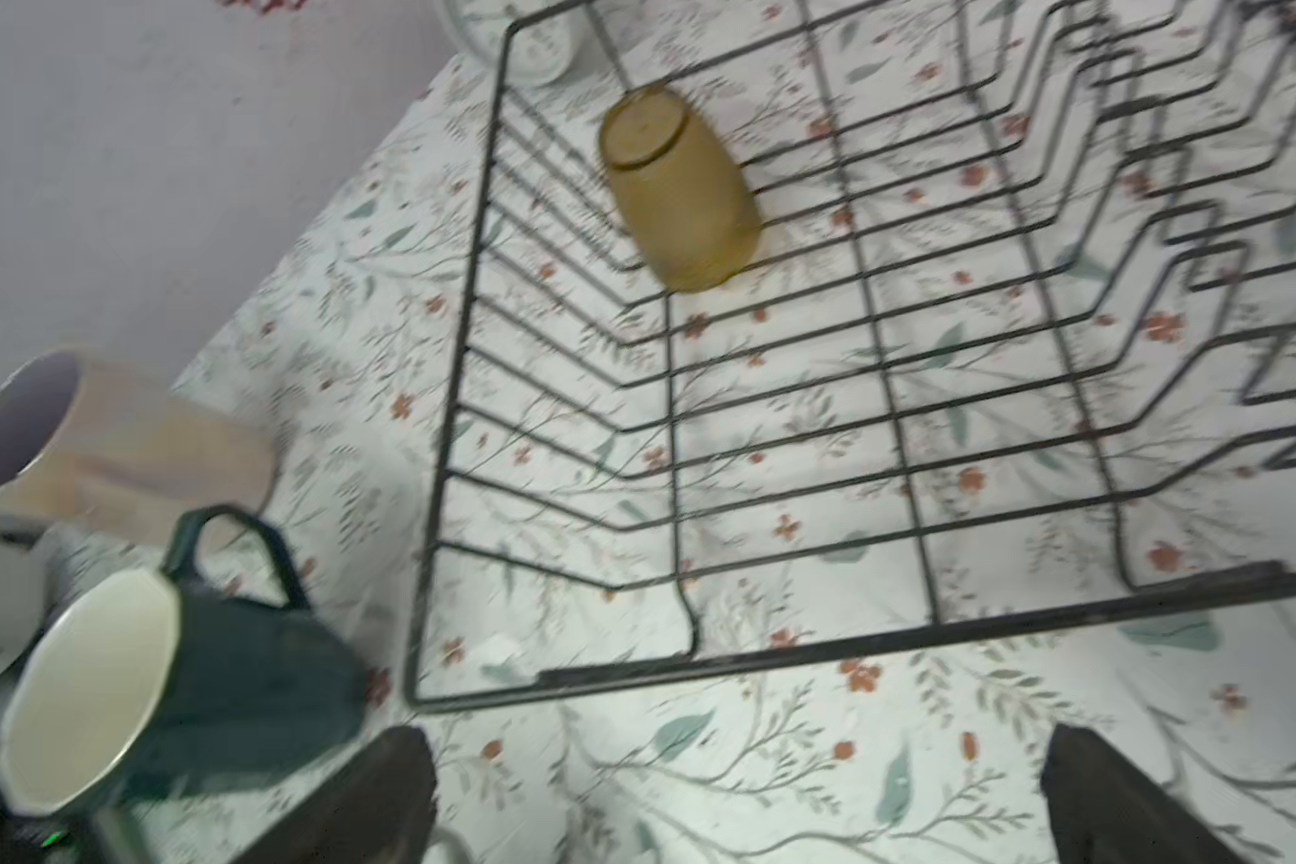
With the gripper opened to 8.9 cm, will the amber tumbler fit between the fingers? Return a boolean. true
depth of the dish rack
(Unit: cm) about 29.3 cm
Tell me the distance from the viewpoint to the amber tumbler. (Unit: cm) about 30.9 cm
